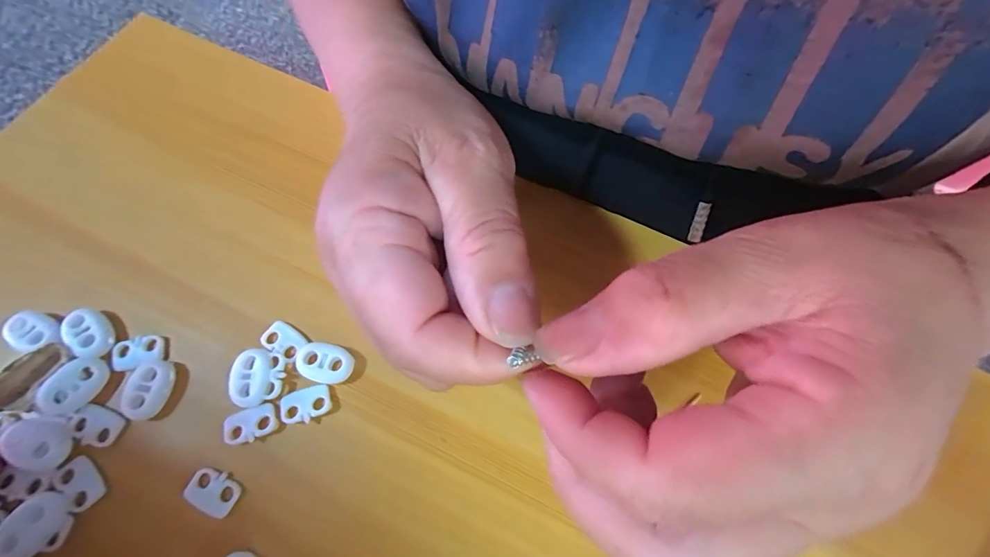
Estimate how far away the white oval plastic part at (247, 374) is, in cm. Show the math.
Edges: (250, 348), (249, 407)
True size ~ 2.3 cm
Size in pixels = sqrt((250 - 249)**2 + (407 - 348)**2) = 59 px
Focal length ~ 440 px
Depth = focal length * true size / size in pixels = 440 * 2.3 / 59 = 17.2 cm
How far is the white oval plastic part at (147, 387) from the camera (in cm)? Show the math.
Edges: (147, 362), (147, 420)
True size ~ 2.2 cm
Size in pixels = 420 - 362 = 58 px
Depth = focal length * true size / size in pixels = 440 * 2.2 / 58 = 16.7 cm
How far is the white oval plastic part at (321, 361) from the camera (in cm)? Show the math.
Edges: (294, 363), (355, 363)
True size ~ 2.4 cm
Size in pixels = 355 - 294 = 61 px
Depth = focal length * true size / size in pixels = 440 * 2.4 / 61 = 17.3 cm
